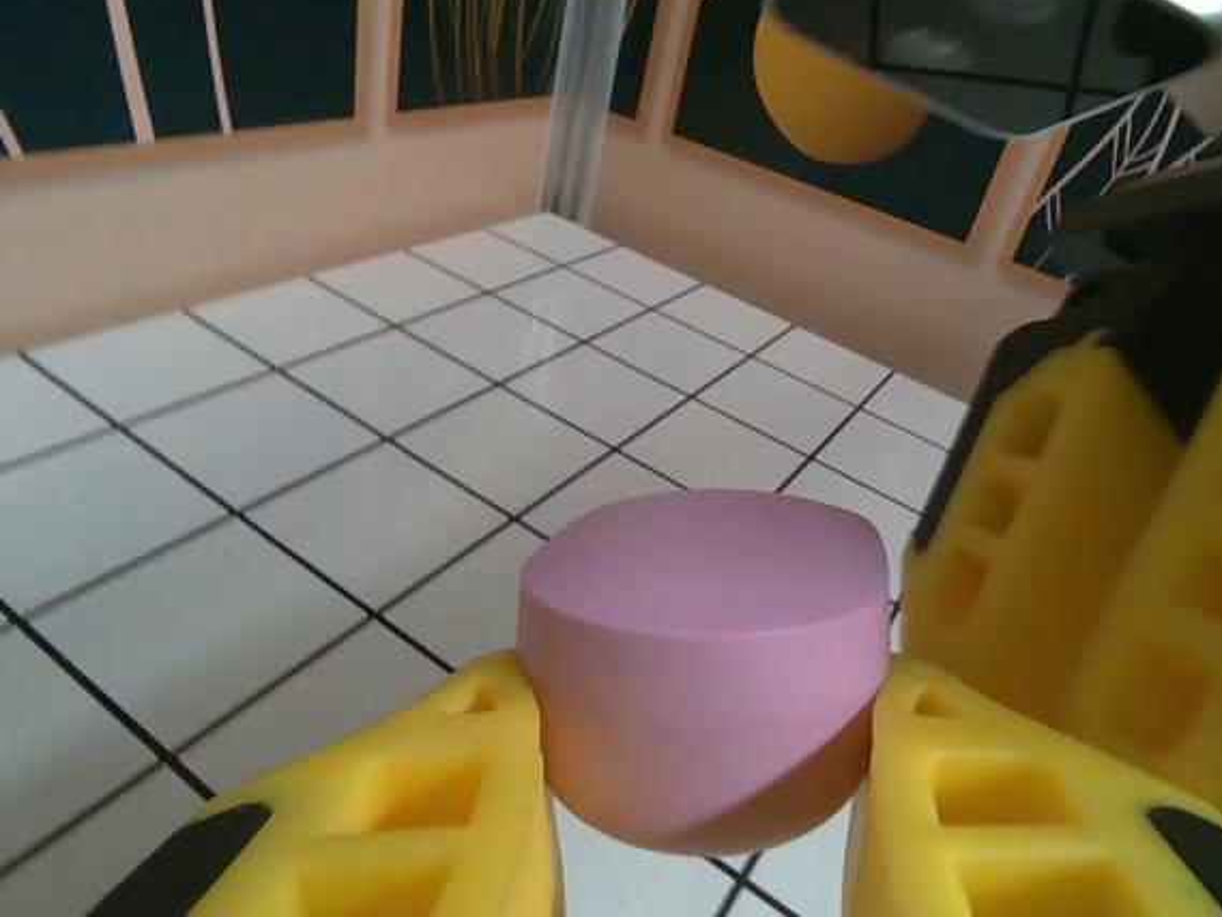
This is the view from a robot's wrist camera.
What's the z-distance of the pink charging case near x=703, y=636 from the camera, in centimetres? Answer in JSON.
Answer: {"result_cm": 7.2}
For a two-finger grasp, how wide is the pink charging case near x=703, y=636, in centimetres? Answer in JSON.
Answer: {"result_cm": 3.4}
